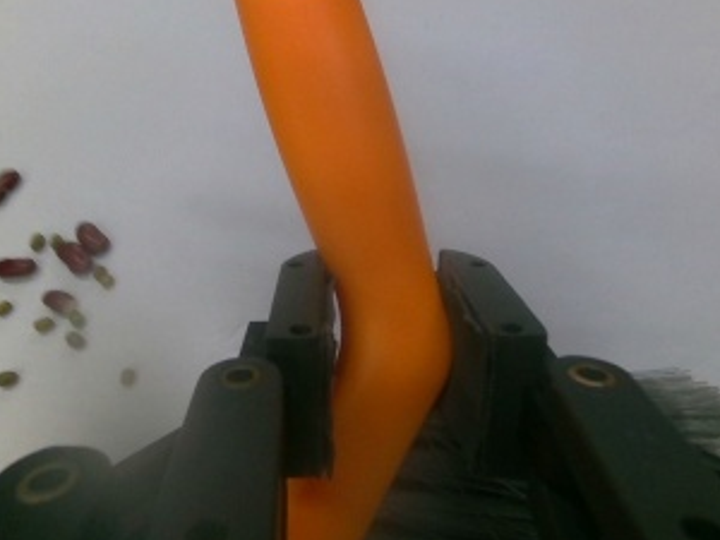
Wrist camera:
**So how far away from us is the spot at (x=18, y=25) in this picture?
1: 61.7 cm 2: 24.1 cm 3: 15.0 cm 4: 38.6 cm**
2: 24.1 cm

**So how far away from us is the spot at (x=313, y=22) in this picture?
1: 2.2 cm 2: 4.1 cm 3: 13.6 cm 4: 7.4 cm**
4: 7.4 cm

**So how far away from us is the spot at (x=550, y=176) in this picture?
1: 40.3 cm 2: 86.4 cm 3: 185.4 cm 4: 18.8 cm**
4: 18.8 cm

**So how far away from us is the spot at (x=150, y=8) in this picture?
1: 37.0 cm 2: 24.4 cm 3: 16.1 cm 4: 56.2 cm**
2: 24.4 cm

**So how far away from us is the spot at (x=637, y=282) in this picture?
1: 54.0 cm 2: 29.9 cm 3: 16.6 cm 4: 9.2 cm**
3: 16.6 cm

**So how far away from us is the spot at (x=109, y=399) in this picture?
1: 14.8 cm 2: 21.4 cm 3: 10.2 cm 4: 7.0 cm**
1: 14.8 cm

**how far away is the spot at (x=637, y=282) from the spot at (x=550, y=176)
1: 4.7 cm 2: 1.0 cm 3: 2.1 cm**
1: 4.7 cm

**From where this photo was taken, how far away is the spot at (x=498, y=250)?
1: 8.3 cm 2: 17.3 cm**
2: 17.3 cm

